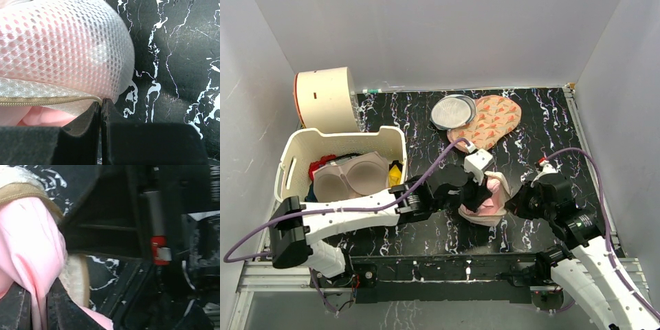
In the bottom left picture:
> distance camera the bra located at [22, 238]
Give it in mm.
~114 mm.
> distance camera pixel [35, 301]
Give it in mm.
~108 mm.
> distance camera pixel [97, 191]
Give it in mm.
~193 mm.
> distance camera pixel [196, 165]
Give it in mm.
~169 mm.
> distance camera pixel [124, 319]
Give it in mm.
~392 mm.
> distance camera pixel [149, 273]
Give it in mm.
~423 mm.
